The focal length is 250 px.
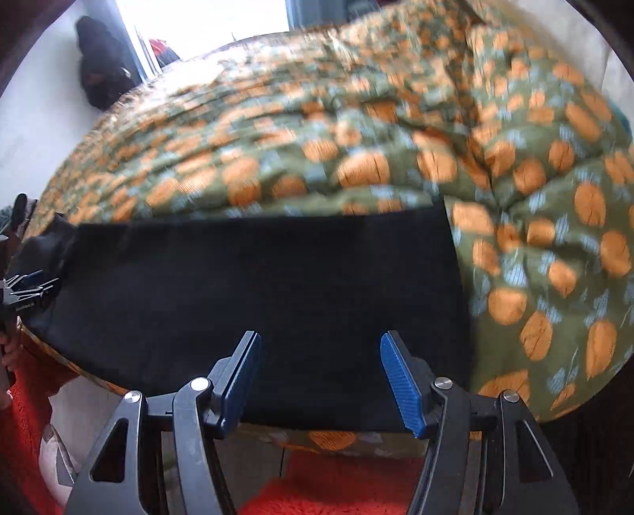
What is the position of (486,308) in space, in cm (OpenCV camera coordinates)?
(10.3, 2.9, 12.0)

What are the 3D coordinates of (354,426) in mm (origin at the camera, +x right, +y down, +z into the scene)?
(21, 95, 113)

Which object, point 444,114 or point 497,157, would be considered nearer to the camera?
point 497,157

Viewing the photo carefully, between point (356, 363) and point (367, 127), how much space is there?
0.24m

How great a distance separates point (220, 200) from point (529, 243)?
0.29m

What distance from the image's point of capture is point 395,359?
0.281 feet

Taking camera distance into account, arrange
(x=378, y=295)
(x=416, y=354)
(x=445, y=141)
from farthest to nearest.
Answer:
1. (x=445, y=141)
2. (x=378, y=295)
3. (x=416, y=354)

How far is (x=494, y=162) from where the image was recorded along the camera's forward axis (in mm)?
186

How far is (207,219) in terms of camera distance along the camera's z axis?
0.628ft

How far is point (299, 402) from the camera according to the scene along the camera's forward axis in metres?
0.12

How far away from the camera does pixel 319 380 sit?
0.414 feet

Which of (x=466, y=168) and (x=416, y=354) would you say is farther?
(x=466, y=168)

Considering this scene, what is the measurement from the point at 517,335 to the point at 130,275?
317 millimetres

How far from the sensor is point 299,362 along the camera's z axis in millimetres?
132

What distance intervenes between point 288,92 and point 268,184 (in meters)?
0.28

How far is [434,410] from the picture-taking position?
0.06 metres

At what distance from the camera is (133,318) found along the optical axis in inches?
6.43

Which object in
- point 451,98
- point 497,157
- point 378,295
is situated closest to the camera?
point 378,295

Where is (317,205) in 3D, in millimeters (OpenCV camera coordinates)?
(1, -42, 195)

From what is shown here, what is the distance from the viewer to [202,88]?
0.53 meters

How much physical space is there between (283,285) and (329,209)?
0.07 m

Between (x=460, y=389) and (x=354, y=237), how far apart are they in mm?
113
